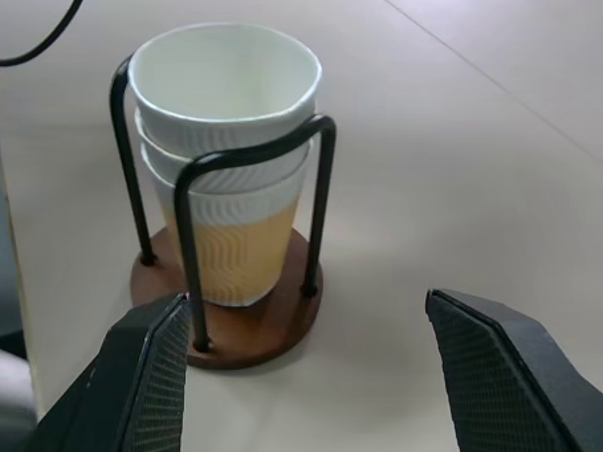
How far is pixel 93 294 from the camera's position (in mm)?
275

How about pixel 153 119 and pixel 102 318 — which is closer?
pixel 153 119

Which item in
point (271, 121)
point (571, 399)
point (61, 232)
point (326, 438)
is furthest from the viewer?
point (61, 232)

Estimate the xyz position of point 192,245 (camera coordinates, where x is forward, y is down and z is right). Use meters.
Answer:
(0.209, 0.008, -0.044)

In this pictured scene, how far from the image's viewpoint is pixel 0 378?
1.300ft

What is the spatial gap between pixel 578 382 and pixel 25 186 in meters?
0.345

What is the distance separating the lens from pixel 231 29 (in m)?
0.227

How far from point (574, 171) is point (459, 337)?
346mm

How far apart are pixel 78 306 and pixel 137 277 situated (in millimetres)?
34

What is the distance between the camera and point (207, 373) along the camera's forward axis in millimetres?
249

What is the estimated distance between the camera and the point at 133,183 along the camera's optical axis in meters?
0.247

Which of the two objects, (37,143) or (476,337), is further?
(37,143)

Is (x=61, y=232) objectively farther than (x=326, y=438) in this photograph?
Yes

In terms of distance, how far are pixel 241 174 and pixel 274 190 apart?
2.0 cm

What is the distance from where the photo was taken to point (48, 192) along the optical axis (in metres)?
0.330

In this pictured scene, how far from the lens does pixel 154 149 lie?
0.200 metres

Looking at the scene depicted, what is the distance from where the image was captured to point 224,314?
26.5 centimetres

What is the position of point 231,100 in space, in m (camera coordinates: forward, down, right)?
(0.236, -0.057, -0.032)

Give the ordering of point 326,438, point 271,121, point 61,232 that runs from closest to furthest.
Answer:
point 271,121, point 326,438, point 61,232

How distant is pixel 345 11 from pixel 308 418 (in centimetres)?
43.6

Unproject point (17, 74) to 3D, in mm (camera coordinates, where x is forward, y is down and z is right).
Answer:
(421, -128, -239)

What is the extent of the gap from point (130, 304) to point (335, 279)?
11.4 cm

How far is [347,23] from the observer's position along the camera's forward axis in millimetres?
529
